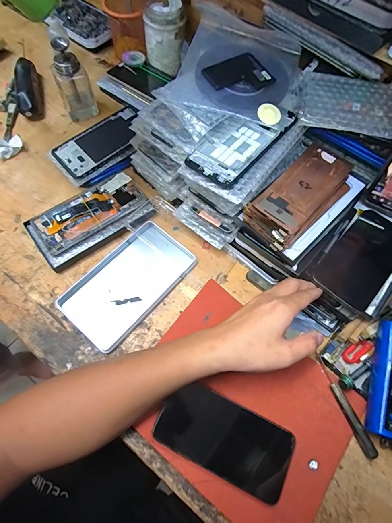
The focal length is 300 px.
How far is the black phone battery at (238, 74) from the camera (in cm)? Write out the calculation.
Edge pixels: (201, 70), (275, 80)
Actual size parallel to the image plane ~ 9.8 cm
Size in the image = sqrt((275 - 201)**2 + (80 - 70)**2) = 75 px
Depth = focal length * actual size / size in the image = 300 * 9.8 / 75 = 39.2 cm
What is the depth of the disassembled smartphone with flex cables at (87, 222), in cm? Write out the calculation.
Edge pixels: (38, 249), (139, 188)
Actual size parallel to the image plane ~ 18.0 cm
Size in the image = sqrt((139 - 38)**2 + (249 - 188)**2) = 118 px
Depth = focal length * actual size / size in the image = 300 * 18.0 / 118 = 45.8 cm
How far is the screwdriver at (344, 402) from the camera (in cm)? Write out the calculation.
Edge pixels: (317, 353), (373, 459)
Actual size parallel to the image plane ~ 15.0 cm
Size in the image = sqrt((373 - 317)**2 + (459 - 353)**2) = 120 px
Depth = focal length * actual size / size in the image = 300 * 15.0 / 120 = 37.5 cm
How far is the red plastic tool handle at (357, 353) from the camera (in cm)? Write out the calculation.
Edge pixels: (368, 340), (346, 363)
Actual size parallel to the image plane ~ 4.3 cm
Size in the image = sqrt((368 - 346)**2 + (363 - 340)**2) = 32 px
Depth = focal length * actual size / size in the image = 300 * 4.3 / 32 = 40.3 cm
